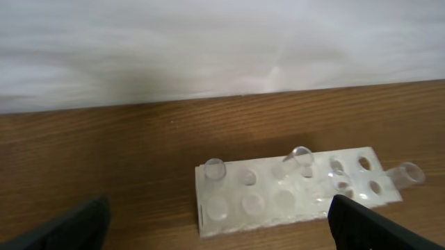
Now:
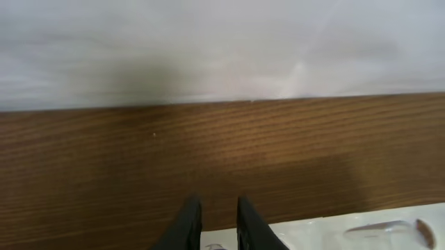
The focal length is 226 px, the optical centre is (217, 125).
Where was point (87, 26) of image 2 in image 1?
[130, 49]
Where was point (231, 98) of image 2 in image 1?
[227, 94]
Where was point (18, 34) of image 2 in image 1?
[87, 56]
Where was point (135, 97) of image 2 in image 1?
[157, 95]
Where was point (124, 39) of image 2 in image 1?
[152, 56]
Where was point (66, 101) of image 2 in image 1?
[108, 99]
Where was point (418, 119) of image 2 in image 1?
[371, 105]
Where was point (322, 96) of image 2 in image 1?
[297, 90]
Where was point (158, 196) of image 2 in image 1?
[178, 163]
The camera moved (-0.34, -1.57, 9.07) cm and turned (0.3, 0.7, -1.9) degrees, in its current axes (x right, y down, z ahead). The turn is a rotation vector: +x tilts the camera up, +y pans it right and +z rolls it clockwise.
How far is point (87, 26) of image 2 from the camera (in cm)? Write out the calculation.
Same point in image 1: (130, 49)
Lens distortion: small
With the camera's turn undone = (130, 49) rotated by (-0.3, -0.7, 1.9) degrees = (130, 47)
Parallax in x = 130 − 87 = 43 px
Pixels from centre = 130 − 217 = -87 px
Depth = (focal length × move right − pixels from centre × move ahead) ÷ parallax = (226 × (-0.34) − (-87) × 9.07) ÷ 43 = (-76.84 − (-789.09)) ÷ 43 = 712.25 ÷ 43 = 16.6 cm
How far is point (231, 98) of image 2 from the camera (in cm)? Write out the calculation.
Same point in image 1: (227, 94)
Lens distortion: small
With the camera's turn undone = (227, 94) rotated by (-0.3, -0.7, 1.9) degrees = (225, 96)
Parallax in x = 225 − 231 = -6 px, too small to triangulate
Depth ≈ 26.3 cm
